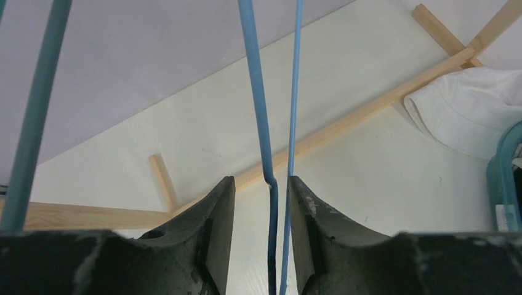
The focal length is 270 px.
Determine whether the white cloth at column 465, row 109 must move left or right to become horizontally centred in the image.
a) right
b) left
b
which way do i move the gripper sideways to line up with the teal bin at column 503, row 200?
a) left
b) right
b
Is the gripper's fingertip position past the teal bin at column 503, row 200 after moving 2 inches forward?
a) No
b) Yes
a
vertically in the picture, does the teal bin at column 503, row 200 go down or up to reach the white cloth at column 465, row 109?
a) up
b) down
a
